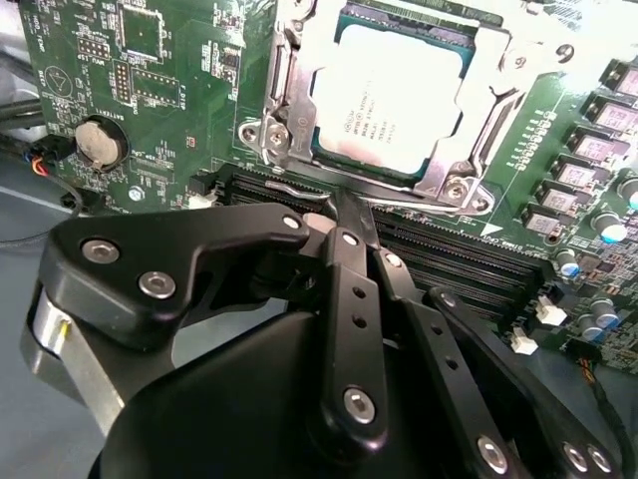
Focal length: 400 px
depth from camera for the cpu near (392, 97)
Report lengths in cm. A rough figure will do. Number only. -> 13
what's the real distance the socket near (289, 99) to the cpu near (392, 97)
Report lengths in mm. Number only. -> 36
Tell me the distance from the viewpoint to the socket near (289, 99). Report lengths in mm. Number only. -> 140
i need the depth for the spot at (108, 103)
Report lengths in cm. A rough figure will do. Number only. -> 16
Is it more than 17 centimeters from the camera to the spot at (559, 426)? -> No
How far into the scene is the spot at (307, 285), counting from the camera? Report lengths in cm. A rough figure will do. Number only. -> 11
